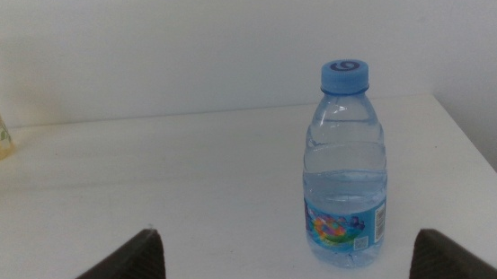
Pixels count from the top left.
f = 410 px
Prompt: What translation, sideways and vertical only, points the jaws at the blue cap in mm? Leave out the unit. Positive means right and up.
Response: (42, 29)

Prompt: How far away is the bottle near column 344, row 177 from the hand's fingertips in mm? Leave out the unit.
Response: 176

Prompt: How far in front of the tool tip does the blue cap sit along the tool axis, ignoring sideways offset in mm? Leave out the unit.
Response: 154

